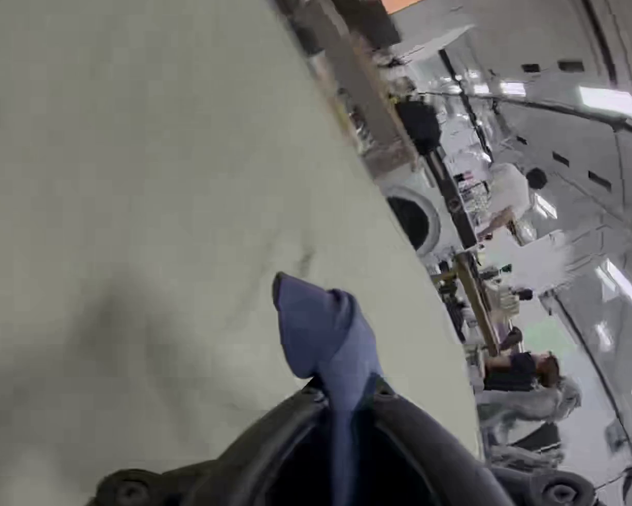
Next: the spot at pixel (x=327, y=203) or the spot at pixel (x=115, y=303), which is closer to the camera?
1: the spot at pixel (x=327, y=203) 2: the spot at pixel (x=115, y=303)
2
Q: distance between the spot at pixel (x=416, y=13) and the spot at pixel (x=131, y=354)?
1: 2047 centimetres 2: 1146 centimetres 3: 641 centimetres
3
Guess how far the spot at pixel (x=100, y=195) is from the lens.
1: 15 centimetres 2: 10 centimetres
1
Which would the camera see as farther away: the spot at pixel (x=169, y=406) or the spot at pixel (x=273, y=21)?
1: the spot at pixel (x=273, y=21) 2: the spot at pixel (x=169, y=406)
1
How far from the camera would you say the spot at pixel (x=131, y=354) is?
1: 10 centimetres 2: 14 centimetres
2
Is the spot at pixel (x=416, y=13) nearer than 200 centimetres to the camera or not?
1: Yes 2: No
2
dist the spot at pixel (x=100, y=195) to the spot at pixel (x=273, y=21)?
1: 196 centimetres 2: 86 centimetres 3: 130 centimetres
2
